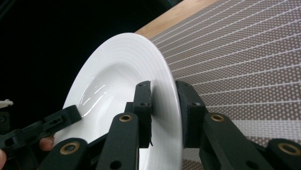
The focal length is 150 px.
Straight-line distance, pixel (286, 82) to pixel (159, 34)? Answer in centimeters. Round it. About 20 cm
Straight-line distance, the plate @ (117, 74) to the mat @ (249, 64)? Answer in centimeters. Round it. About 13 cm
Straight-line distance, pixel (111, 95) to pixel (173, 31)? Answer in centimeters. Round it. About 13 cm
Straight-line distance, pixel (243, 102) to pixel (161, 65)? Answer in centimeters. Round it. About 7 cm
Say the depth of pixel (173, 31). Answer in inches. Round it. About 9 in
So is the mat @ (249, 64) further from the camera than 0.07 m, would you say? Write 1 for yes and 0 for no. 1
